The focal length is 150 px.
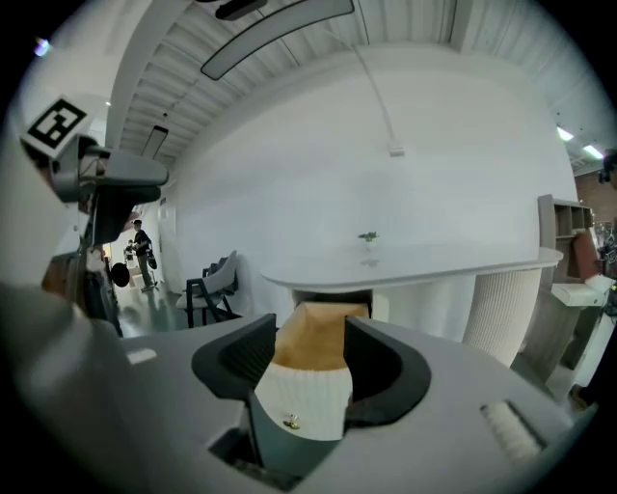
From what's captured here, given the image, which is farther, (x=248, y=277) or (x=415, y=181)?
(x=248, y=277)

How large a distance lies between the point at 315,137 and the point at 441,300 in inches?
51.43

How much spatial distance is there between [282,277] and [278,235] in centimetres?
73.9

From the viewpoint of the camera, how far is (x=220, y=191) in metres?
1.29

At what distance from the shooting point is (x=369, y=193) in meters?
0.78

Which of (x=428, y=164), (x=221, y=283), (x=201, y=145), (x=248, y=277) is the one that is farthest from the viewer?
(x=201, y=145)

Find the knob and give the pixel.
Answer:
(291, 420)

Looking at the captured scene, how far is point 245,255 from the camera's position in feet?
3.92

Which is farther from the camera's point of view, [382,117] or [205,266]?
[205,266]

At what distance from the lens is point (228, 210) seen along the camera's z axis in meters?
1.24

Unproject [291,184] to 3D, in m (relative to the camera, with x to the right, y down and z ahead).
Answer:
(-0.141, -0.424, 0.970)

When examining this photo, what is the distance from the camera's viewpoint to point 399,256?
66.7cm

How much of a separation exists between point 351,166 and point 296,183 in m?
0.38

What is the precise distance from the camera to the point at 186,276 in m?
1.78

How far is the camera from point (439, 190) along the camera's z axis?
2.053 ft

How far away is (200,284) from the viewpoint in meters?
0.81

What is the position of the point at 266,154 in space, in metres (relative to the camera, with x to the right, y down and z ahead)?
(-0.365, -0.729, 1.035)

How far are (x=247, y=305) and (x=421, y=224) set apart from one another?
1.50 m
